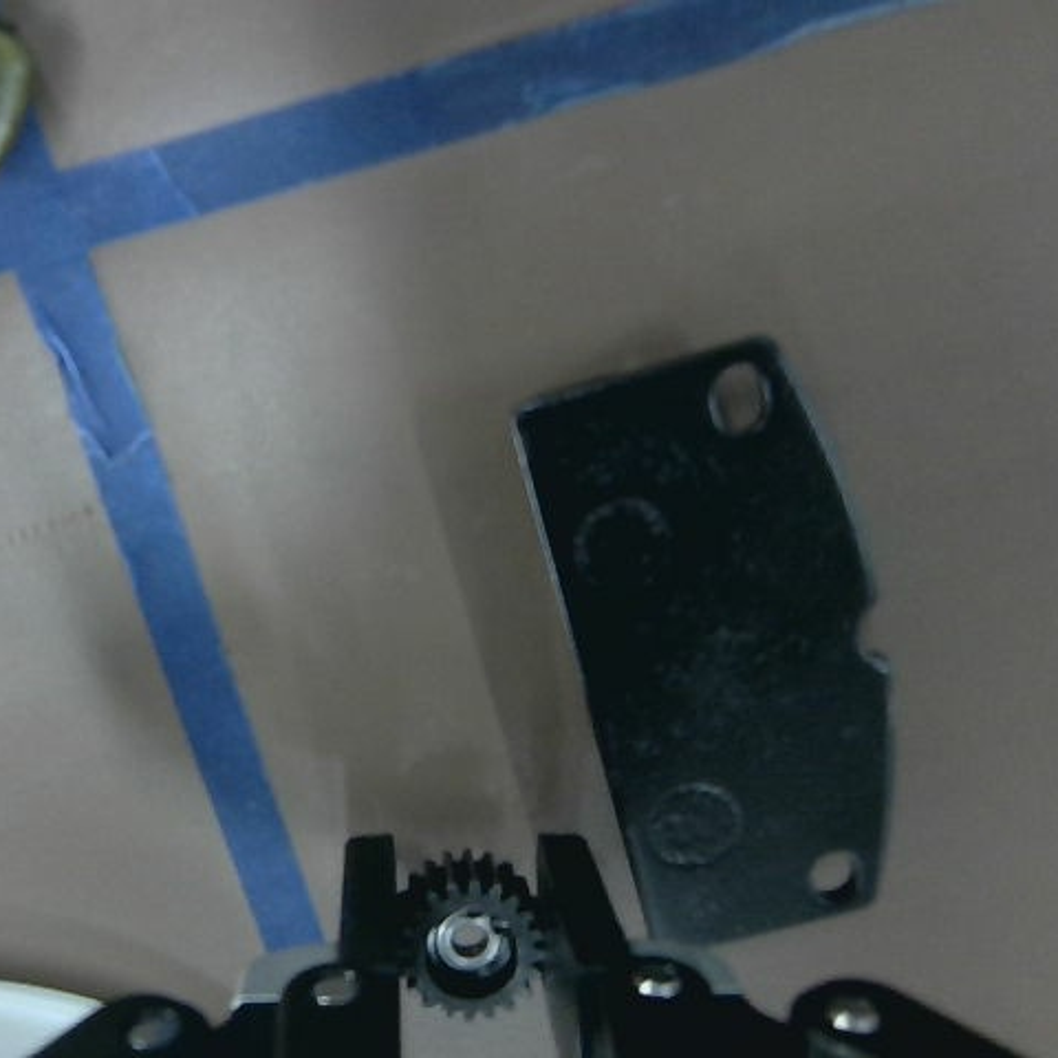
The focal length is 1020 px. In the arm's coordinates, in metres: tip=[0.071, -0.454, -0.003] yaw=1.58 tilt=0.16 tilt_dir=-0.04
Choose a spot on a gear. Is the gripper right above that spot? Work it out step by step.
Gear: at (474, 946)
Going straight down, the gripper lands at: (464, 899)
Gap right in the picture ≈ 0.001 m
Gap up in the picture ≈ 0.005 m (measured in the arm's xy plane; from this camera angle, the point appears below the landing spot)
Picture right, in the arm's axes = (cos(yaw), sin(yaw)) = (cos(1.58), sin(1.58)) = (-0.009, 1.000)
Picture up, in the arm's axes = (-sin(yaw), cos(yaw)) = (-1.000, -0.009)
Move = gap right × picture right + gap up × picture up = 0.001 × (-0.009, 1.000) + 0.005 × (-1.000, -0.009) = (-0.005, 0.001) m
Target = tip + move = (0.071, -0.454) + (-0.005, 0.001) = (0.066, -0.453) m
Length of the move = √((-0.005)² + 0.001²) = 0.005 m
Lined up (within 0.02 m)? 0.005 < 0.02, so yes
